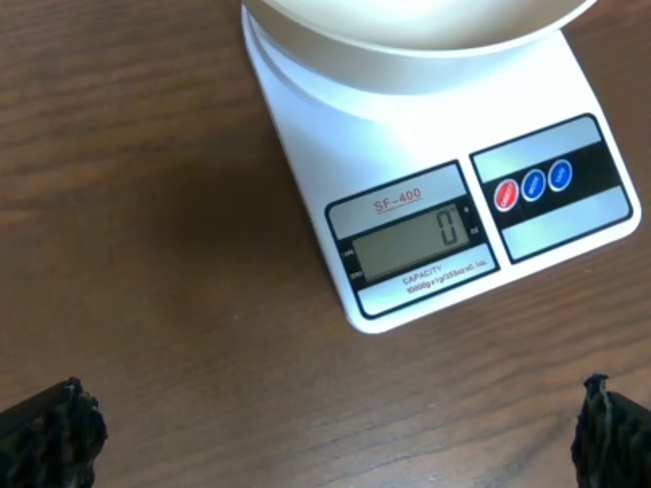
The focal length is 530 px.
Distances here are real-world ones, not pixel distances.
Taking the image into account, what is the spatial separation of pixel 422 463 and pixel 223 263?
129 mm

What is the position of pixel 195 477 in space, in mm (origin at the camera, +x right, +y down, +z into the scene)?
(-56, 102, 231)

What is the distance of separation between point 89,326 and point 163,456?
68mm

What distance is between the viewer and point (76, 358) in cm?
24.1

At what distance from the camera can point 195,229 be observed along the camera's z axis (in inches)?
10.04

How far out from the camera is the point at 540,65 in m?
0.25

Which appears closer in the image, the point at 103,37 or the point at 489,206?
the point at 489,206

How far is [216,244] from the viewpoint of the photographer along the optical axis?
254mm

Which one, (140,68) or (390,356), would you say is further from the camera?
(140,68)

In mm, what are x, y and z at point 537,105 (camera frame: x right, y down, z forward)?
(103, -67, 248)

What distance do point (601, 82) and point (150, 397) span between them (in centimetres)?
27.9

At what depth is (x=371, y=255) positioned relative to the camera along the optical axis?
0.24m

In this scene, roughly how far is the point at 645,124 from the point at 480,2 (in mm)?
115

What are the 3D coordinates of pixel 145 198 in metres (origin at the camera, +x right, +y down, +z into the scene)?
(-0.087, -0.022, 0.258)

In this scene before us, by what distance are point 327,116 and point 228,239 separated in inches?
2.97

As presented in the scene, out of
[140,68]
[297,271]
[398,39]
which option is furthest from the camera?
[140,68]

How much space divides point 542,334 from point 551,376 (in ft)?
0.06

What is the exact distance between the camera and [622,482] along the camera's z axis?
0.279ft

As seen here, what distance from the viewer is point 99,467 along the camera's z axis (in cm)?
23.1

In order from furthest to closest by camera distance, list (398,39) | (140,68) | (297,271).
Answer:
(140,68) > (297,271) > (398,39)

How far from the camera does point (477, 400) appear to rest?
9.44 inches

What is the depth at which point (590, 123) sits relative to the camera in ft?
0.81

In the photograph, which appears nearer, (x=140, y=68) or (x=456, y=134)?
(x=456, y=134)
